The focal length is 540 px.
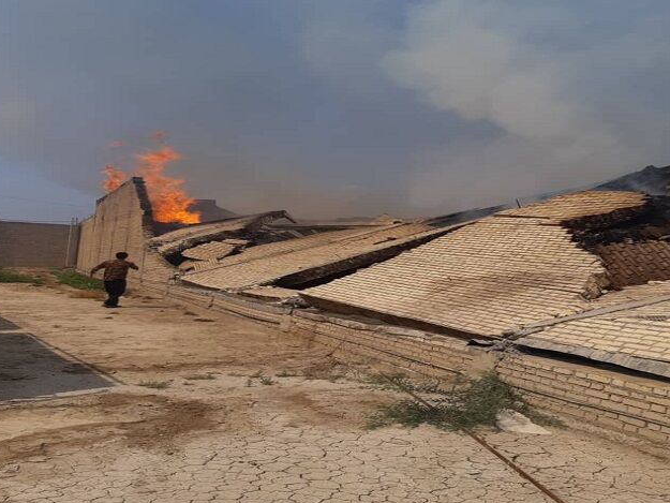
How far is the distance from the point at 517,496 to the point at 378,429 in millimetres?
1448

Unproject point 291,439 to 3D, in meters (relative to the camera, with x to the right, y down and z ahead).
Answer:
(-0.35, 1.52, 4.43)

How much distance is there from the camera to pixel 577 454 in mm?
4217

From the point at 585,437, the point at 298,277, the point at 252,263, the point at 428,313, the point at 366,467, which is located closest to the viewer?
the point at 366,467

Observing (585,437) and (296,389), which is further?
(296,389)

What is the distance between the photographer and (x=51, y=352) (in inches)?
308

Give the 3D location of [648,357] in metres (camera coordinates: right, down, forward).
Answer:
(2.72, 0.92, 4.70)

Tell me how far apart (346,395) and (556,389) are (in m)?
2.13

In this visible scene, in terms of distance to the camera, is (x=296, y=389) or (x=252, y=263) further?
(x=252, y=263)

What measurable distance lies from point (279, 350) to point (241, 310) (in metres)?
2.82

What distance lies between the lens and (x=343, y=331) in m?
8.36

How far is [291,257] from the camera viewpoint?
14960mm

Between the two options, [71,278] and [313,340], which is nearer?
[313,340]

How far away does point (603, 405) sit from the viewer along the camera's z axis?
471 centimetres

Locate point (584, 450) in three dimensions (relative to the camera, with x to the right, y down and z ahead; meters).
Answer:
(1.97, 1.57, 4.29)

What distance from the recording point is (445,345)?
6549 mm

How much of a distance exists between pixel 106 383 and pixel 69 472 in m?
2.63

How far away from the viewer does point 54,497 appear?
3254 millimetres

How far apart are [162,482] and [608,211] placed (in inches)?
335

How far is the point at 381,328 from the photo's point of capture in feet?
25.2

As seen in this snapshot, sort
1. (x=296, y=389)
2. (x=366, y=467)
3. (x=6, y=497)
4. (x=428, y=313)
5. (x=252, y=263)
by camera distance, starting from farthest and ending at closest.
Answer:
1. (x=252, y=263)
2. (x=428, y=313)
3. (x=296, y=389)
4. (x=366, y=467)
5. (x=6, y=497)

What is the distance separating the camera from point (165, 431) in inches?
177

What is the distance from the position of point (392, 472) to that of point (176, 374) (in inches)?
147
